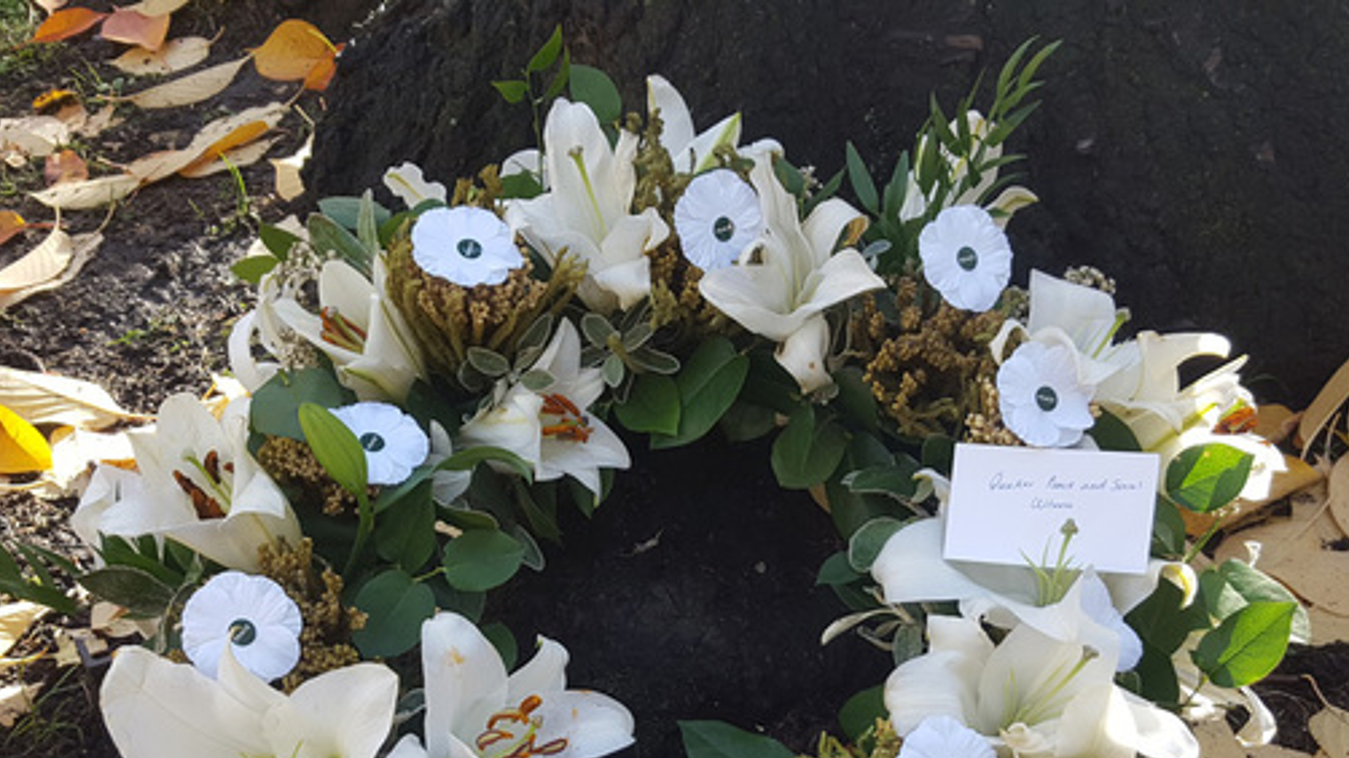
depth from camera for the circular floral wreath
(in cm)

70.2

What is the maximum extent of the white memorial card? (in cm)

8.3

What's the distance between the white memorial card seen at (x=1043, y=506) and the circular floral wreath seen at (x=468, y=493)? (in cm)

23.5

